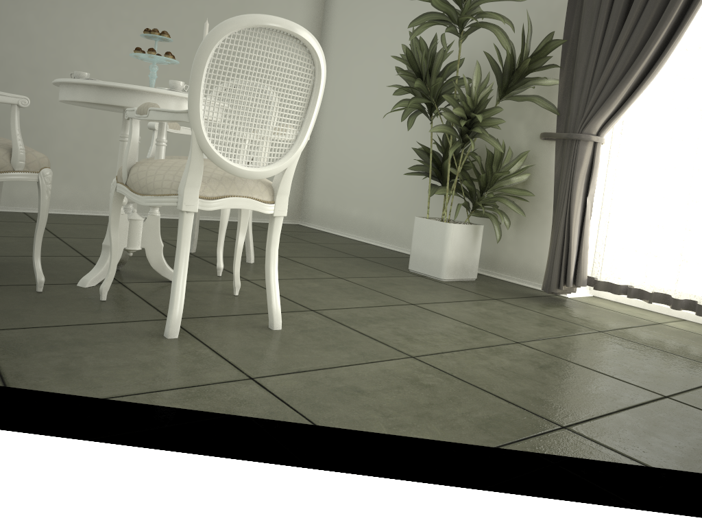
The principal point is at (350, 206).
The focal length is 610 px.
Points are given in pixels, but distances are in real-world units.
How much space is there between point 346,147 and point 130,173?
11.2ft

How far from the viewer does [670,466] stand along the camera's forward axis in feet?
4.72

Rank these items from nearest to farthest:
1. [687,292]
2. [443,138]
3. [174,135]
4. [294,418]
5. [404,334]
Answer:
[294,418] → [404,334] → [687,292] → [443,138] → [174,135]

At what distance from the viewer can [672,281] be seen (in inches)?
124

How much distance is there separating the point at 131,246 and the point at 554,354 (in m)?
1.82

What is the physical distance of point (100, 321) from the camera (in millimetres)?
2046

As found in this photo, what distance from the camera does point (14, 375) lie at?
1.51 metres

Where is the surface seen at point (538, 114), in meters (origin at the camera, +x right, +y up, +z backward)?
(1.20, 0.59, -3.88)

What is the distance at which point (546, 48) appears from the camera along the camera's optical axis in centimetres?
345

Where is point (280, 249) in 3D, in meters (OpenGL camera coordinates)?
(-0.48, -0.30, -4.17)

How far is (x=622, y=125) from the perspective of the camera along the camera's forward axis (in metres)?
3.70

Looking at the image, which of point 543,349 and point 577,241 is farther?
point 577,241

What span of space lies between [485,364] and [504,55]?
2.64 meters

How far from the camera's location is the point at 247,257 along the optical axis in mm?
3500

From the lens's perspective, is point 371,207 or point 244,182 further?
point 371,207

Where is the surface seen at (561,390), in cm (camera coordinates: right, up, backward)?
(66, -58, -191)

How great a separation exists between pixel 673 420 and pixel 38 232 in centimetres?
225

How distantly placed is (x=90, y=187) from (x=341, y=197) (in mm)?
2094

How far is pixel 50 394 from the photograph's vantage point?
1.66m

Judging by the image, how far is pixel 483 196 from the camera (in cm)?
365

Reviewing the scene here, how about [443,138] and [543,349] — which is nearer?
[543,349]

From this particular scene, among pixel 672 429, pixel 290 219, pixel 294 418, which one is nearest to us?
pixel 294 418

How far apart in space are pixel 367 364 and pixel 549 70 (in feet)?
8.65
